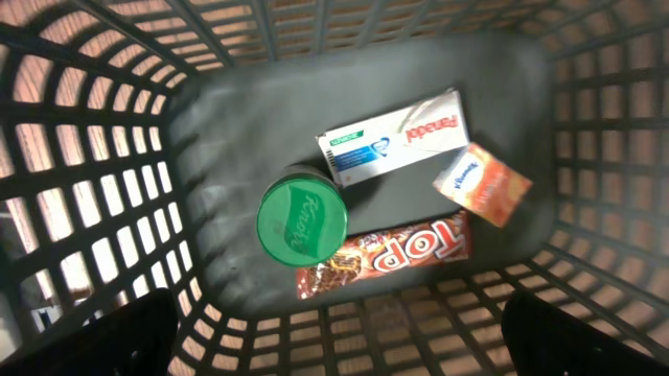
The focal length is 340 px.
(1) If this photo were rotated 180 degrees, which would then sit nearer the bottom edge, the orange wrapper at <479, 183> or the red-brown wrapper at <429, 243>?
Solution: The orange wrapper.
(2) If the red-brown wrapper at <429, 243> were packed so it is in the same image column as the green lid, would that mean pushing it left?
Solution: Yes.
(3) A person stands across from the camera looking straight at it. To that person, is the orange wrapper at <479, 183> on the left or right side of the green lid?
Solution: Left.
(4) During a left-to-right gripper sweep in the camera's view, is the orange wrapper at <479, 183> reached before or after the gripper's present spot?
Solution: After.
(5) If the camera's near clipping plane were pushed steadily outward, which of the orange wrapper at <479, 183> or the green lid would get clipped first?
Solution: The green lid.
